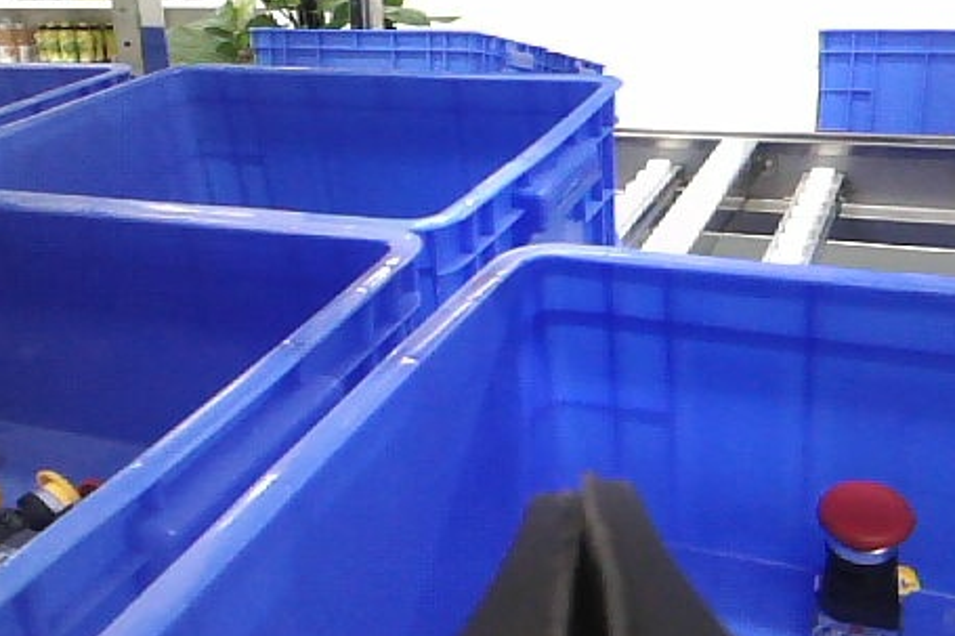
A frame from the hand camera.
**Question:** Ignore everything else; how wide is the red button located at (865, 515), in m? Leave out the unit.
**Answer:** 0.039

